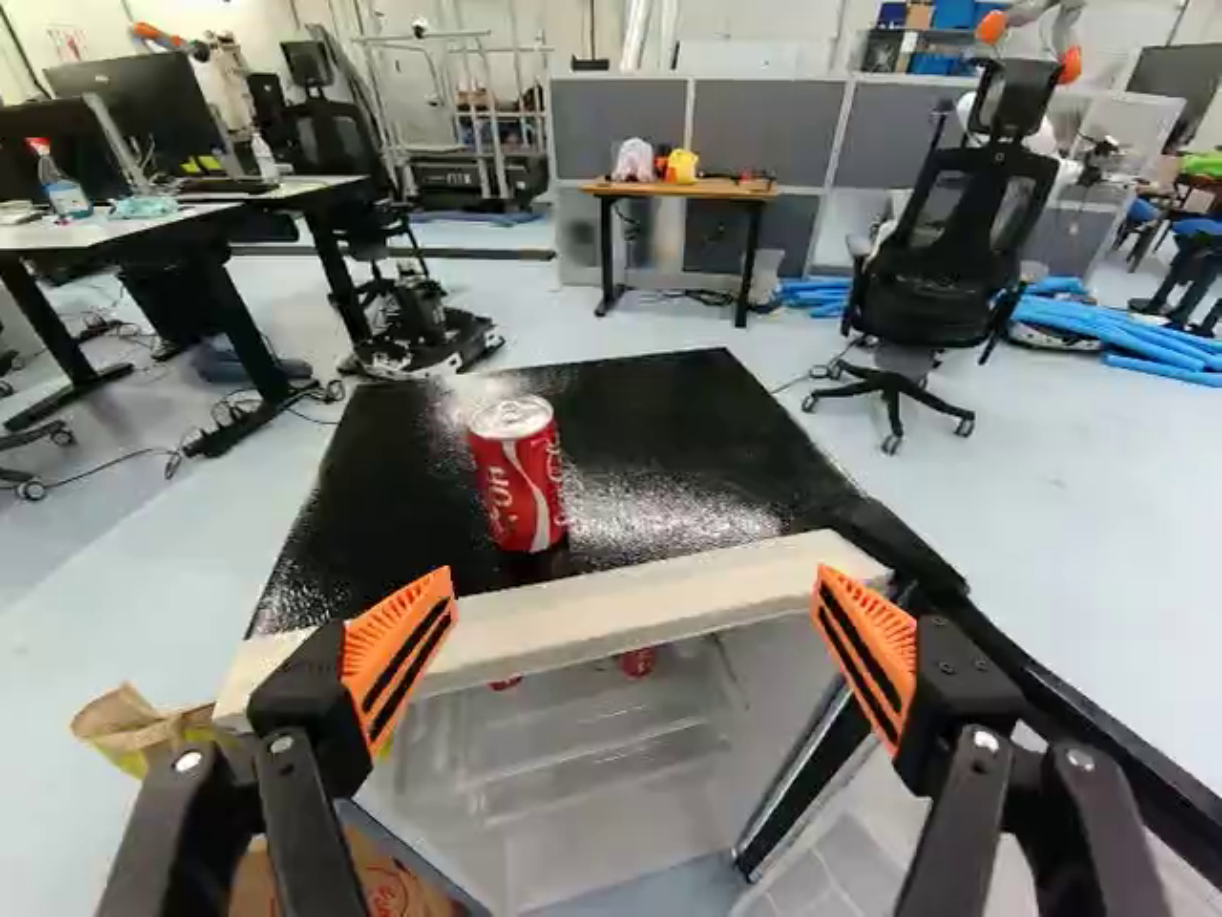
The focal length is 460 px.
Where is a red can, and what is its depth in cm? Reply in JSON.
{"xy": [510, 434], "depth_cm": 27.7}
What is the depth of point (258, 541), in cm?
141.2
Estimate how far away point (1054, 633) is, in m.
1.172
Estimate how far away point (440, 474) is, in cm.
40.6
